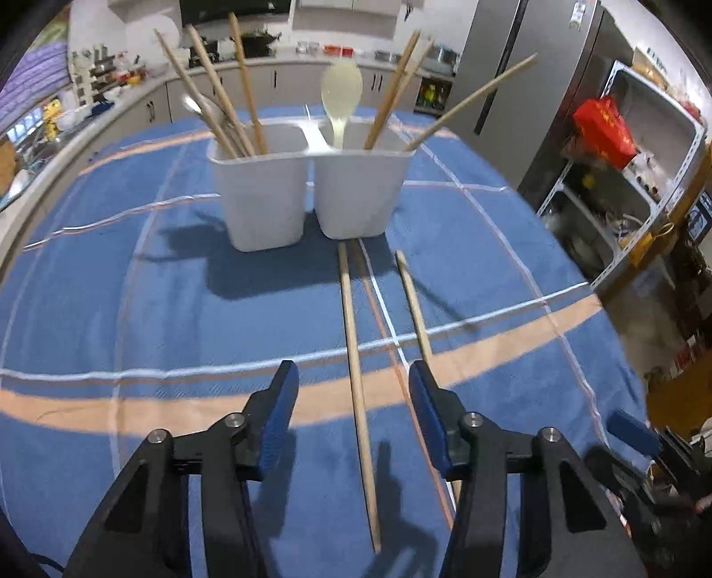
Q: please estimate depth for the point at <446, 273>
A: 24.6 cm.
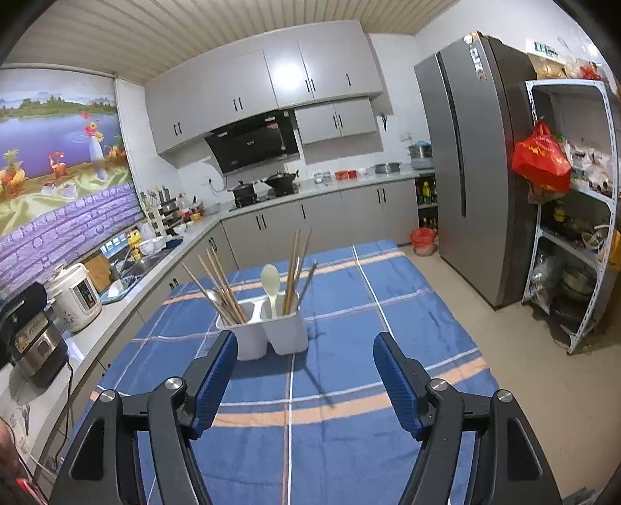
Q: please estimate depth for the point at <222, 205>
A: 268.0 cm.
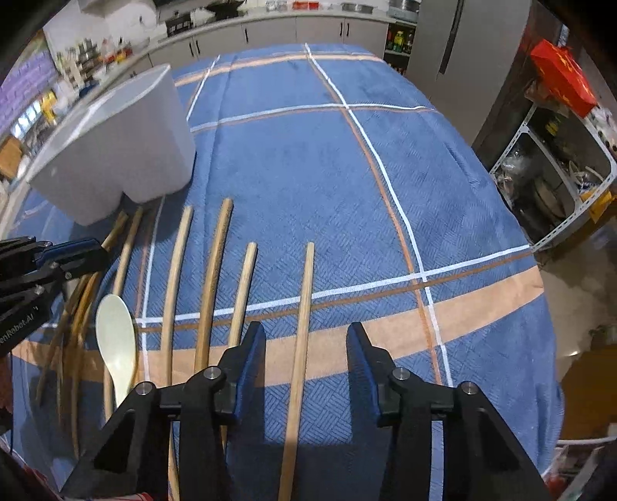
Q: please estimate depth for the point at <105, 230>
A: 15.9 cm.
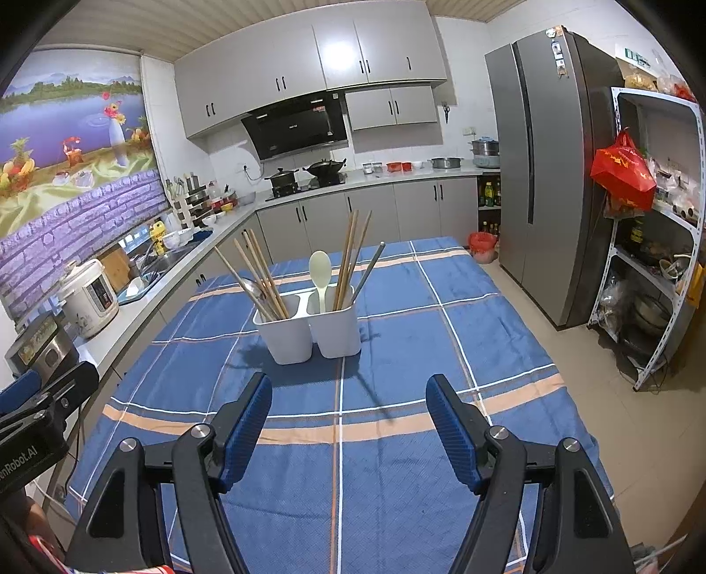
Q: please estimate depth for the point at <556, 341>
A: 125.1 cm.
